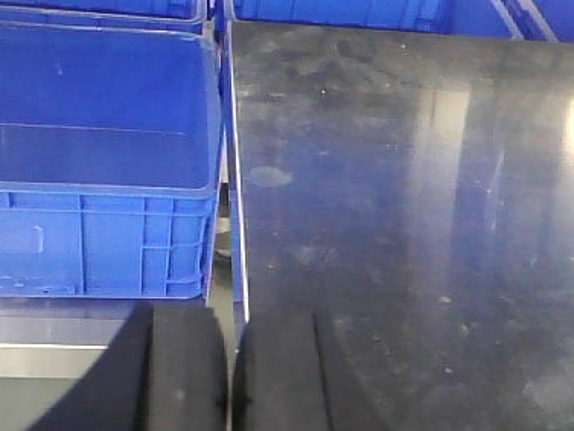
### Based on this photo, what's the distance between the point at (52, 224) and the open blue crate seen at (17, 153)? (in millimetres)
275

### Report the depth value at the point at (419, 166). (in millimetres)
445

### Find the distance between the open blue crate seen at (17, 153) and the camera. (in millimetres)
972

